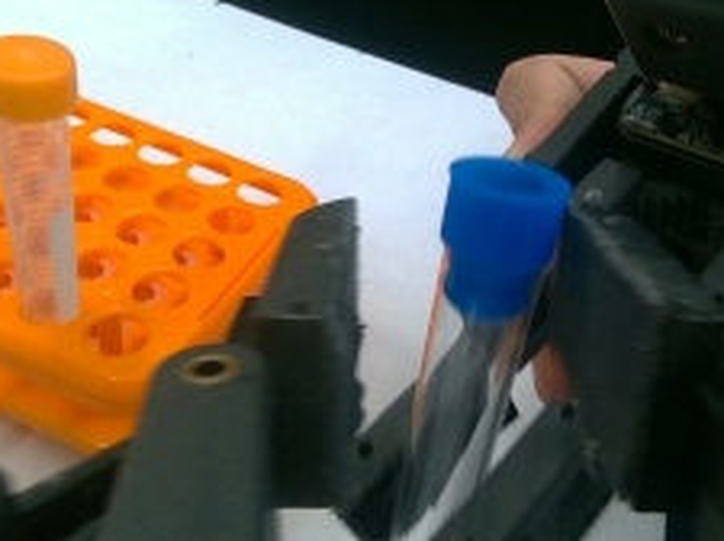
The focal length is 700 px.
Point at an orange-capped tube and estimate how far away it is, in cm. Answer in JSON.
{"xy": [24, 62], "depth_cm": 15.3}
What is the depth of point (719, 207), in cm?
13.8
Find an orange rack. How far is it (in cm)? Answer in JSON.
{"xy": [185, 214], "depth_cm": 25.4}
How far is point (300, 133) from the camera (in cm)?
41.2
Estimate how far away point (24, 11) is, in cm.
46.4
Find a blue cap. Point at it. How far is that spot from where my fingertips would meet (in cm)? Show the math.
Where the fingertips would meet: at (447, 260), depth ~ 11.2 cm
Blue cap: at (506, 191), depth ~ 9.4 cm
Forward = object depth - fingertip depth = 9.4 - 11.2 = -1.8 cm
Right of the fingertips ~ 0.6 cm
Down from the fingertips ~ -1.0 cm
Straight-line distance = sqrt(forward**2 + right**2 + down**2) = sqrt((-1.8)**2 + 0.6**2 + (-1.0)**2) = 2.1 cm
